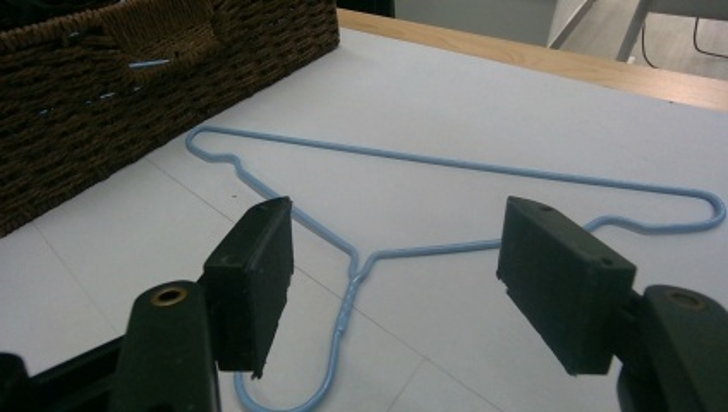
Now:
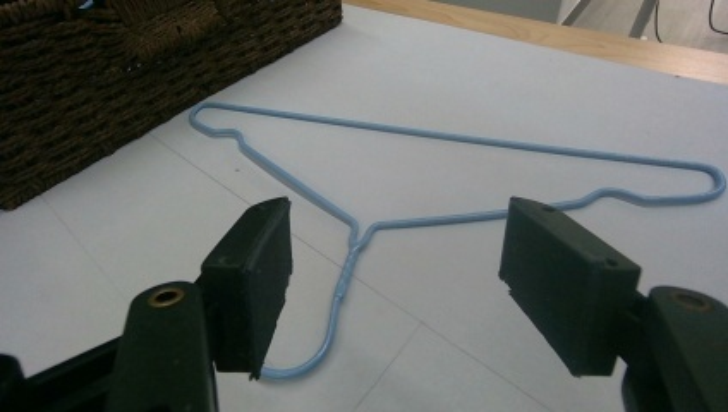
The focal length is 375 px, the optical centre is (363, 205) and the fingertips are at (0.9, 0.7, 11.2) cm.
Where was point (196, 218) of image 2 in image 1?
[192, 247]
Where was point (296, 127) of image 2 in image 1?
[294, 152]
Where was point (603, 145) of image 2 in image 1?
[602, 171]
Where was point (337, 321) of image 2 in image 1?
[338, 358]
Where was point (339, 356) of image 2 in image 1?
[340, 395]
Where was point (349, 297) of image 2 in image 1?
[350, 331]
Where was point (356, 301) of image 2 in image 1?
[357, 334]
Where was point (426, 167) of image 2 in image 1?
[426, 194]
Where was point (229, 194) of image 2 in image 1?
[226, 221]
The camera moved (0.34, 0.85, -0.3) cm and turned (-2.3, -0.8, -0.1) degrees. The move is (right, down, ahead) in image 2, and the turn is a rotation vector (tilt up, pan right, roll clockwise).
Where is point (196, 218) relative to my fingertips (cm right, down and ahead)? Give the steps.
In image 1: (192, 247)
Lens distortion: small
Corrected for the turn = (192, 247) rotated by (2.3, 0.8, 0.1) degrees = (199, 231)
Shift in y = 231 − 218 = 13 px
Pixels from centre = 231 − 205 = 26 px
Depth = (focal length × move down − pixels from centre × move ahead) / shift = (375 × 0.85 − 26 × (-0.3)) / 13 = (318.75 − (-7.8)) / 13 = 326.55 / 13 = 25.1 cm
Right of the camera = (x − centre x) × depth / focal length = (196 − 363) × 25.1 / 375 = -11.2 cm
Down from the camera = (y − centre y) × depth / focal length = (218 − 205) × 25.1 / 375 = 0.9 cm
From the fingertips = (right, down, depth) − fingertips = (-11.2, 0.9, 25.1) − (0.9, 0.7, 11.2) = (-12.1, 0.2, 13.9) cm
Is that point where the fingertips would close? no
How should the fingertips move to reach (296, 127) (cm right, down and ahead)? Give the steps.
In image 1: (294, 152)
Lens distortion: small
Corrected for the turn = (294, 152) rotated by (2.3, 0.8, 0.1) degrees = (299, 137)
Shift in y = 137 − 127 = 10 px
Pixels from centre = 137 − 205 = -68 px
Depth = (focal length × move down − pixels from centre × move ahead) / shift = (375 × 0.85 − (-68) × (-0.3)) / 10 = (318.75 − 20.4) / 10 = 298.35 / 10 = 29.8 cm
Right of the camera = (x − centre x) × depth / focal length = (296 − 363) × 29.8 / 375 = -5.3 cm
Down from the camera = (y − centre y) × depth / focal length = (127 − 205) × 29.8 / 375 = -6.2 cm
From the fingertips = (right, down, depth) − fingertips = (-5.3, -6.2, 29.8) − (0.9, 0.7, 11.2) = (-6.2, -6.9, 18.6) cm
Is that point where the fingertips would close? no
